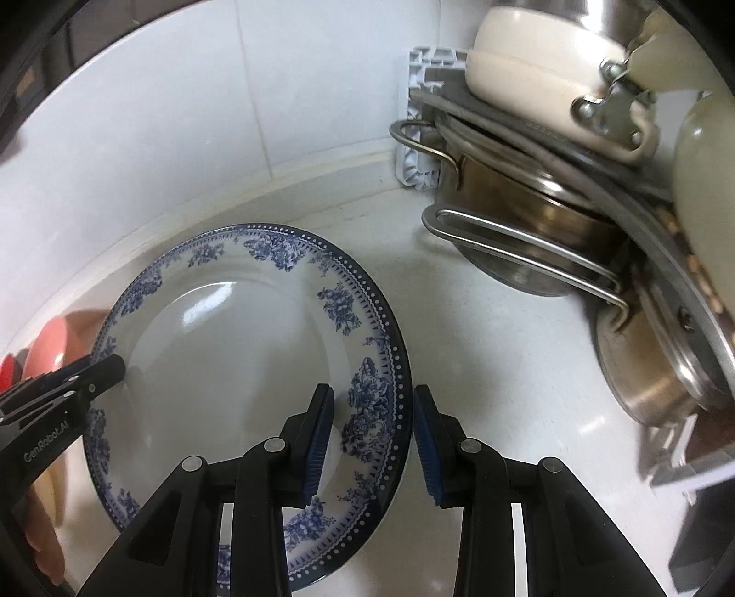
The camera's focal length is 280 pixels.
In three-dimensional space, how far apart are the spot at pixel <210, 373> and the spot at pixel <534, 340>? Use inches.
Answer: 8 inches
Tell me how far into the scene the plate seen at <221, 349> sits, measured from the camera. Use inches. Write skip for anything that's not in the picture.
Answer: 5 inches
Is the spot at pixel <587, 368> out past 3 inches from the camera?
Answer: Yes
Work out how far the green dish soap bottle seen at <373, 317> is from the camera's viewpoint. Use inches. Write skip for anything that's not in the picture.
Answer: skip
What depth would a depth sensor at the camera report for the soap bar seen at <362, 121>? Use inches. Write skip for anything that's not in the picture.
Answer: skip
